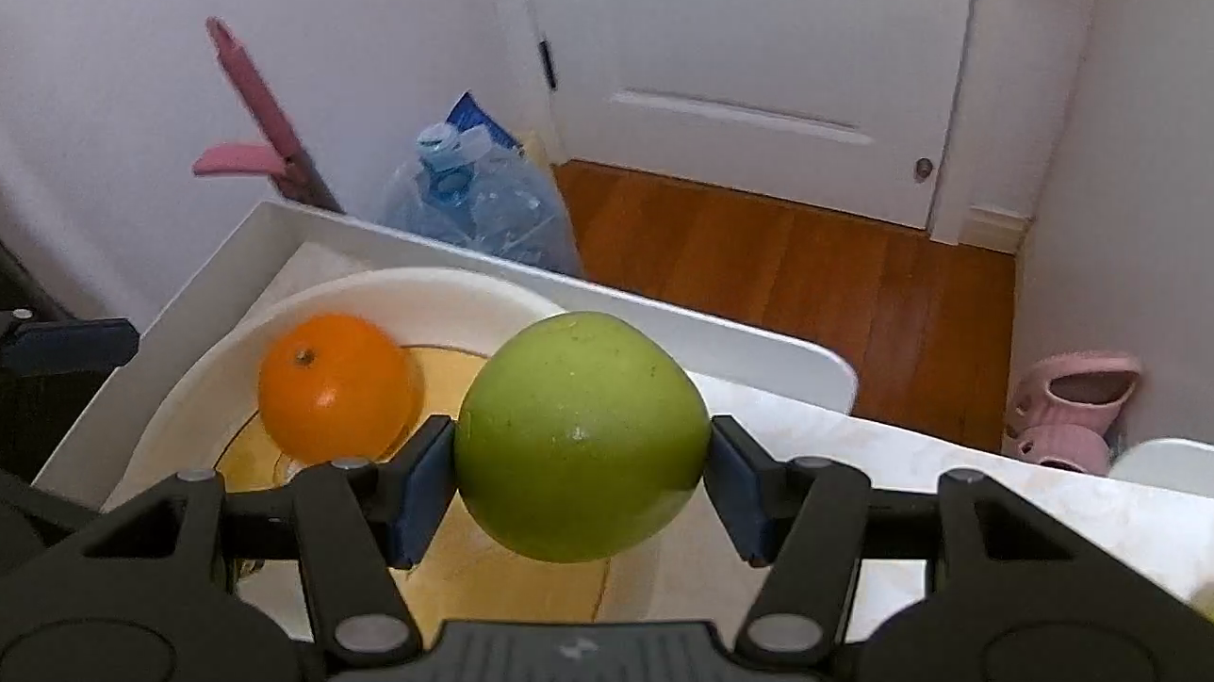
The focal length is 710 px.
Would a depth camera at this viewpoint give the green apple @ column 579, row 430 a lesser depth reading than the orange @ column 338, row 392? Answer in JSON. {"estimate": "yes"}
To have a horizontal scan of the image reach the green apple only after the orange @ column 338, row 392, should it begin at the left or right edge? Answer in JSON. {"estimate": "left"}
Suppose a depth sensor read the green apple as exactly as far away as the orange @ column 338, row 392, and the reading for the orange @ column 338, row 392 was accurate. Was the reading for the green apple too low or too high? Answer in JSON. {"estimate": "too high"}
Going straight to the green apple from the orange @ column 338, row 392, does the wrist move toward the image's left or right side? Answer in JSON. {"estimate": "right"}
